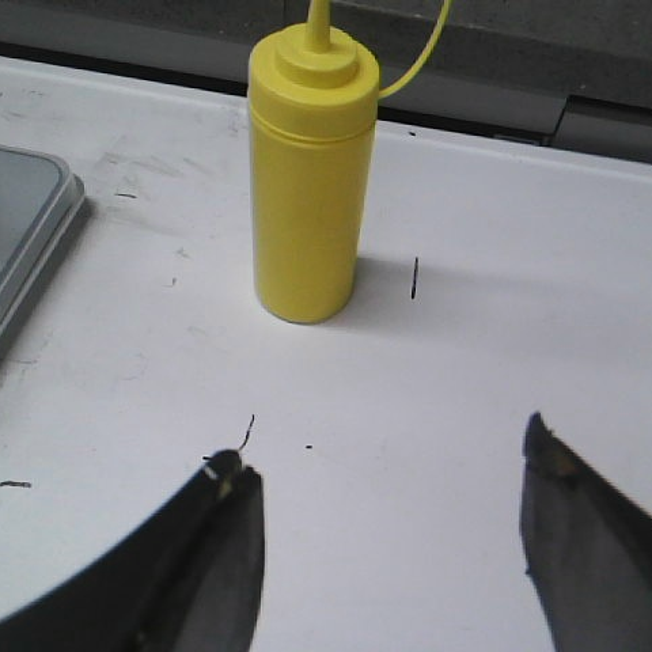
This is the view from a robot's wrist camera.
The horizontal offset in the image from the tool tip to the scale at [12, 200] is 0.220 m left.
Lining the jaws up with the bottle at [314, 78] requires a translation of 0.031 m left and 0.063 m up.
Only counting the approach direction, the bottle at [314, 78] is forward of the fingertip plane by 0.209 m.
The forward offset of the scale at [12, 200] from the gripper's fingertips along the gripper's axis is 0.299 m.
